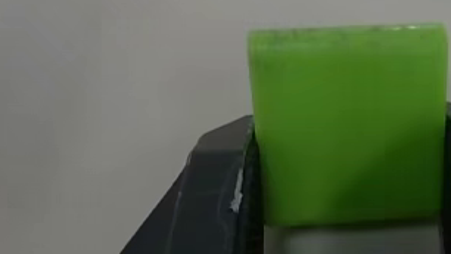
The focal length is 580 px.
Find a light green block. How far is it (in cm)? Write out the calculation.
Pixel: (350, 123)
Opposite edges: (347, 26), (353, 223)
Apparent size = sqrt((353 - 347)^2 + (223 - 26)^2) = 197 px
Actual size: about 3.0 cm
Distance = focal length * actual size / apparent size = 580 * 3.0 / 197 = 8.8 cm
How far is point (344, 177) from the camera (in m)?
0.09
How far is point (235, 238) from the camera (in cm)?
6.4
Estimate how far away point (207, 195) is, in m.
0.07
